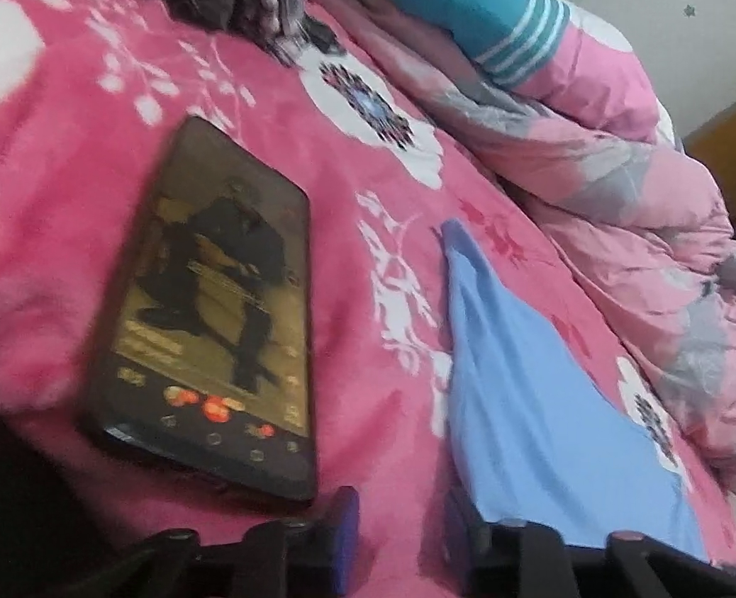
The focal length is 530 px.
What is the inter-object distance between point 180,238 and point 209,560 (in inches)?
4.43

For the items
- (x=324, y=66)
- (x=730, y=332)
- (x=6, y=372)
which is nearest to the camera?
(x=6, y=372)

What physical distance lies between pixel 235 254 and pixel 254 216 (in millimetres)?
30

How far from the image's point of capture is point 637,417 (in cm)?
62.7

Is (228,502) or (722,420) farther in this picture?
(722,420)

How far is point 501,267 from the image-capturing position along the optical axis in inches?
20.38

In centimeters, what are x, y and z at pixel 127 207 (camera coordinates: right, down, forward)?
(-8.0, -3.3, 16.3)

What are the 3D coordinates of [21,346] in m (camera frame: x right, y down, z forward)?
(-0.087, 0.009, 0.112)

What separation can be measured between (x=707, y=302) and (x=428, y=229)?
0.82 metres

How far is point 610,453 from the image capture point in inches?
15.94

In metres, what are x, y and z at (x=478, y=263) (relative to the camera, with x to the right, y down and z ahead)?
(0.077, -0.026, 0.367)

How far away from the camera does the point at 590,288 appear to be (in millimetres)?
811

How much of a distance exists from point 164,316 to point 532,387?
0.778ft

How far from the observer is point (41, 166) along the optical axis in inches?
5.32

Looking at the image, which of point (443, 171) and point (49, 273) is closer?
point (49, 273)

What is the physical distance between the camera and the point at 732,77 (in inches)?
87.60

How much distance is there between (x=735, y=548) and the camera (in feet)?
2.50

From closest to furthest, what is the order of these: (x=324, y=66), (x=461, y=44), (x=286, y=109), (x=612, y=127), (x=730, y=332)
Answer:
(x=286, y=109) → (x=324, y=66) → (x=461, y=44) → (x=612, y=127) → (x=730, y=332)

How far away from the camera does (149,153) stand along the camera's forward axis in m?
0.19

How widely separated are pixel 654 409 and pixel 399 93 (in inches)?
24.19

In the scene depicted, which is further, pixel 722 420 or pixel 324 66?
pixel 722 420

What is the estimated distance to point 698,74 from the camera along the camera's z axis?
2.27 m

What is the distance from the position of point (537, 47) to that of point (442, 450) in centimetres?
62.6
